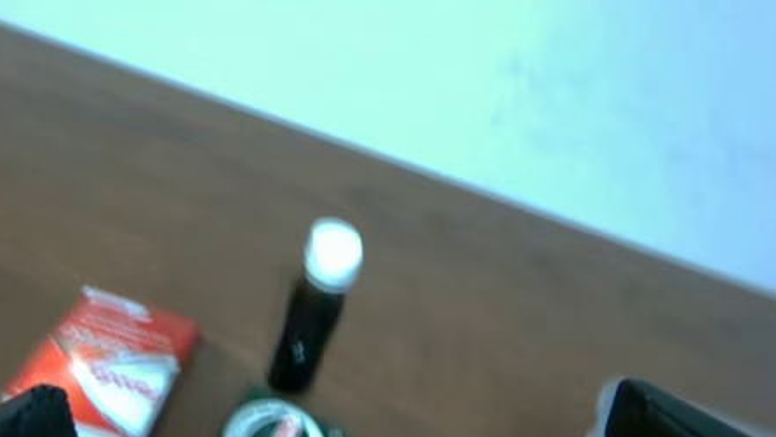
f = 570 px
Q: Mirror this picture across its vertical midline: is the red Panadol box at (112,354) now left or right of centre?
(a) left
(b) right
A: b
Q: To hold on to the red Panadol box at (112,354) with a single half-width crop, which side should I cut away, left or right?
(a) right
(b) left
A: a
